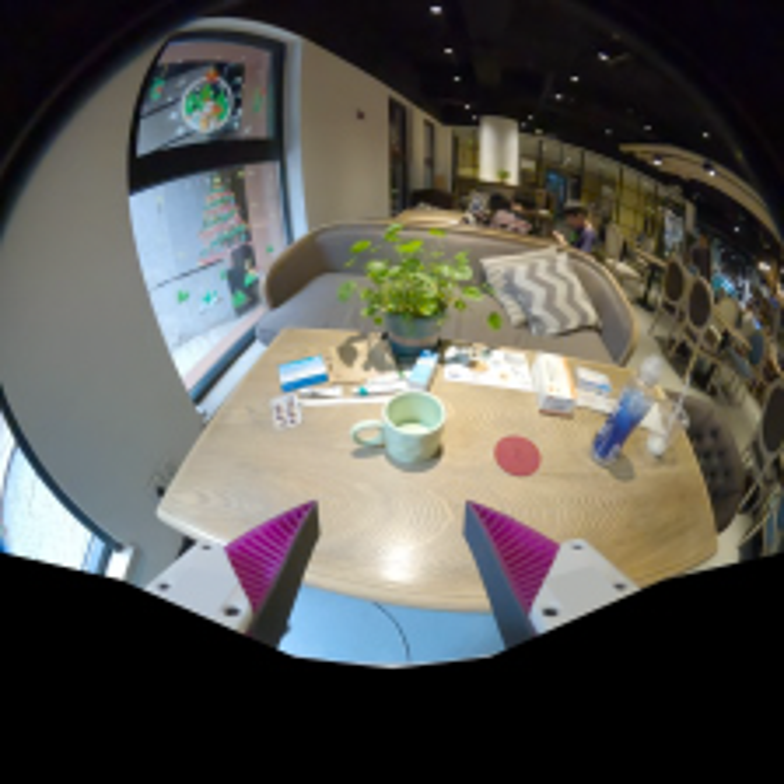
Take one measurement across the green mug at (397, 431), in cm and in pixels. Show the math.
Real size ≈ 10.9 cm
Opposite edges: (397, 397), (397, 460)
Size in pixels = 460 - 397 = 63 px
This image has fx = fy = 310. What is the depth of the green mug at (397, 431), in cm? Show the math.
Distance = focal length · real size / size in pixels = 310 · 10.9 / 63 = 53.6 cm
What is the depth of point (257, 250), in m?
1.494
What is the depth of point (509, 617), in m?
0.070
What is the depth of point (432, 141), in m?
4.433
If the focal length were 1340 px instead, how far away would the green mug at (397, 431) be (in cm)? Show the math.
Distance = focal length · real size / size in pixels = 1340 · 10.9 / 63 = 231.8 cm
